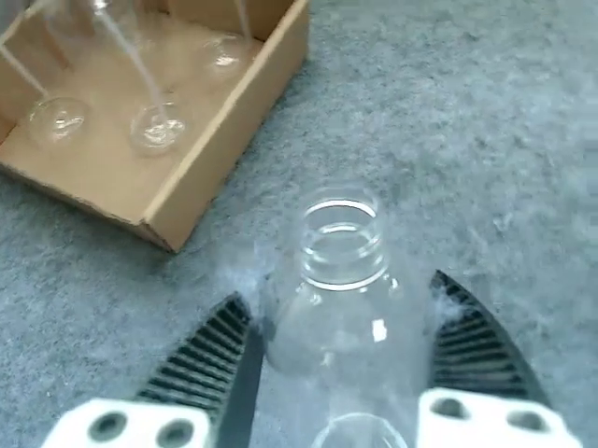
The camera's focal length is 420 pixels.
> distance from the surface at (442, 163) to the surface at (6, 285)? Roughly is fine.
Roughly 239 mm
> distance from the surface at (513, 291) to the surface at (514, 94)? Roughly is fine.
Roughly 117 mm
> distance from the surface at (526, 299) to the surface at (424, 119)? Roughly is fine.
Roughly 110 mm
> Tell me how far into the scene the surface at (424, 119) sits, measured from the camera. Roughly is fine.
Roughly 241 mm
> The surface at (442, 163) is further than the surface at (526, 299) by how much? Roughly is fine.
Roughly 34 mm
> From this vantage point, how far off is the surface at (6, 285)? Roughly is fine.
Roughly 221 mm
